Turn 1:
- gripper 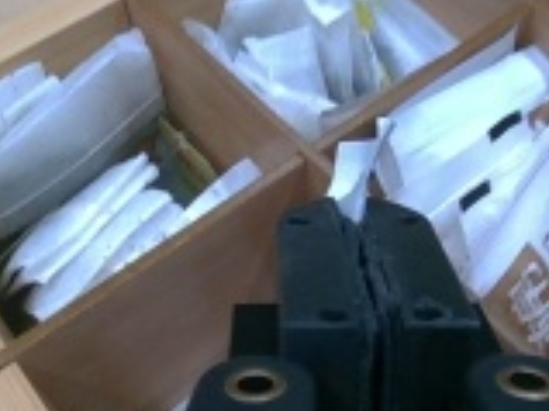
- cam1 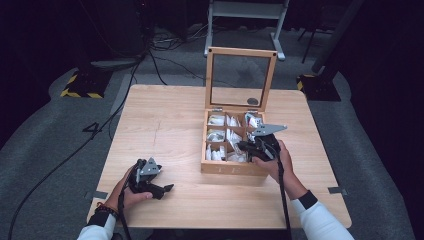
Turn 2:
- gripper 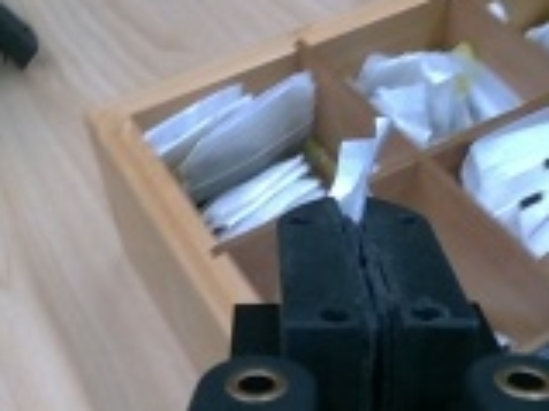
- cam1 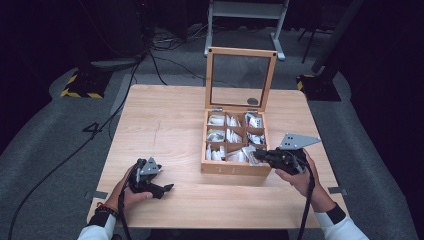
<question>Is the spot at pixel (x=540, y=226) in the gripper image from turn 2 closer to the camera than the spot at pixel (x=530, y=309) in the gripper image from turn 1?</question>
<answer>nope</answer>
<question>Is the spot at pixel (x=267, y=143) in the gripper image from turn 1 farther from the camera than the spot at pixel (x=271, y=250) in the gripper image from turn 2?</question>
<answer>nope</answer>
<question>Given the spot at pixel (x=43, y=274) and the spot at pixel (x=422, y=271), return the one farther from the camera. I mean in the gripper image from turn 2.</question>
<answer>spot at pixel (x=43, y=274)</answer>
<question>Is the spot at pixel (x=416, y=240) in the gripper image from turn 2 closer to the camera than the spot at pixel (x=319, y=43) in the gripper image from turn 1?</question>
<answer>yep</answer>
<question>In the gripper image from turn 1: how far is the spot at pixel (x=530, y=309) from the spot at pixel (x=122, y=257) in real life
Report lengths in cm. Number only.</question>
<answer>8.9</answer>
